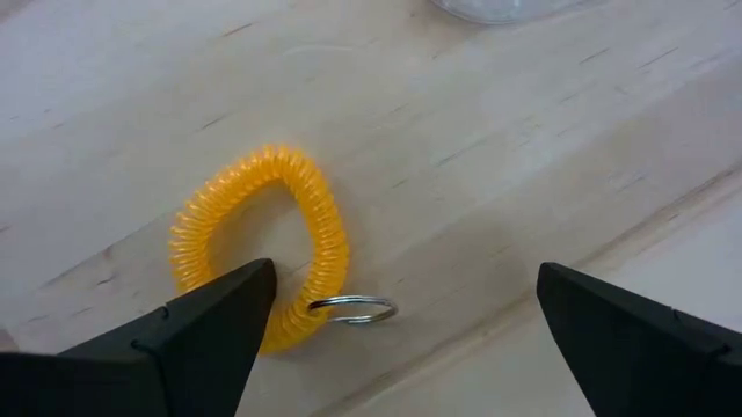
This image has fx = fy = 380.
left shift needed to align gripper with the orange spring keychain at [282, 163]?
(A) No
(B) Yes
B
